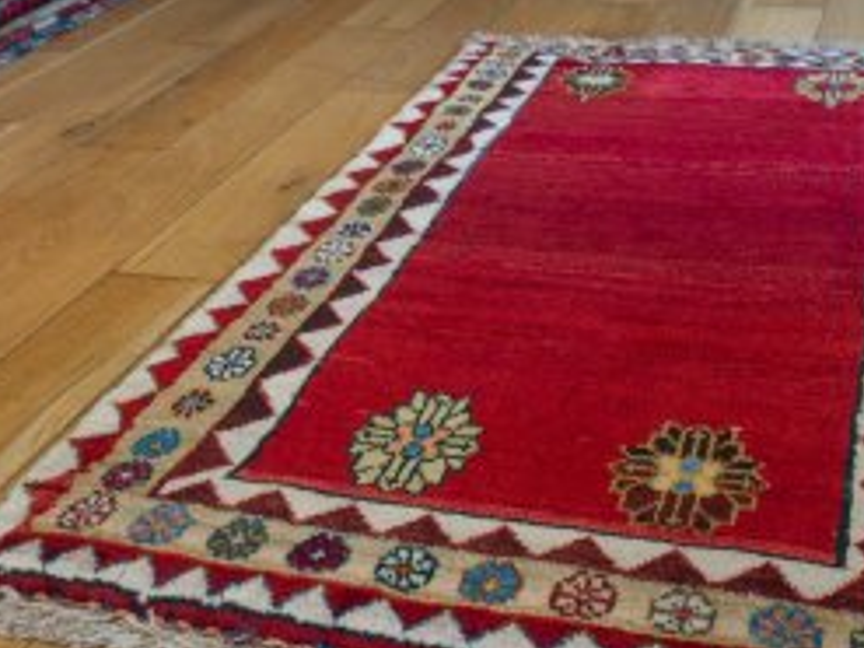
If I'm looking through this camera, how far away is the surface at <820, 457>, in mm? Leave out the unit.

1073

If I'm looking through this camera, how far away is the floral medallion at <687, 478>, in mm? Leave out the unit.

1059

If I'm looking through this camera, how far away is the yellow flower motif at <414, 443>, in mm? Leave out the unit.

1112

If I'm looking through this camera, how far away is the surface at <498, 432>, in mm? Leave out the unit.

1116

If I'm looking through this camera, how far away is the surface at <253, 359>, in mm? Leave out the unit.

1225

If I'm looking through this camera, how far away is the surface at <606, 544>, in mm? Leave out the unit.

1012

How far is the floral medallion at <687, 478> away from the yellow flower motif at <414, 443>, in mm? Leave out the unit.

233

